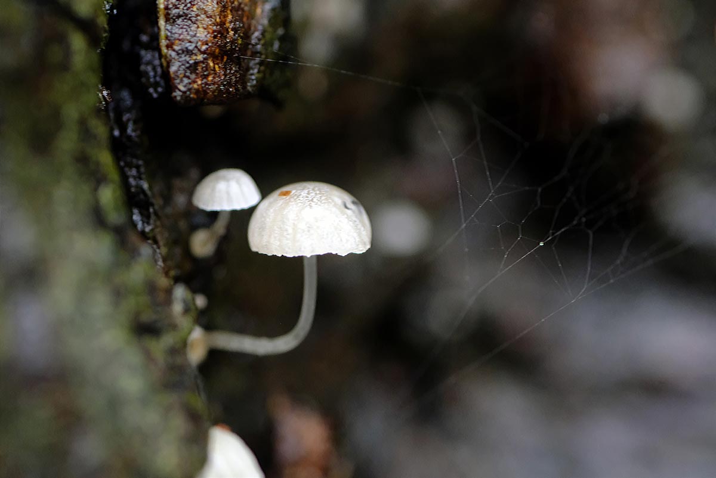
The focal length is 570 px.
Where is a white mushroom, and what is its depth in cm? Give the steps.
Location: (292, 238)
Opposite edges: (239, 350), (335, 186)
Size in the image = √((335 - 239)² + (350 - 186)²) = 190 px
Real size ≈ 1.3 cm
Distance from the camera = focal length × real size / size in the image = 570 × 1.3 / 190 = 3.9 cm
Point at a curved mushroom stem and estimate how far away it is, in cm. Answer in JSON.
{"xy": [274, 341], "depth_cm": 4.7}
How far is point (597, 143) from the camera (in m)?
0.066
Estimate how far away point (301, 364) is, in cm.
6.2
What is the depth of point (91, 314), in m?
0.030
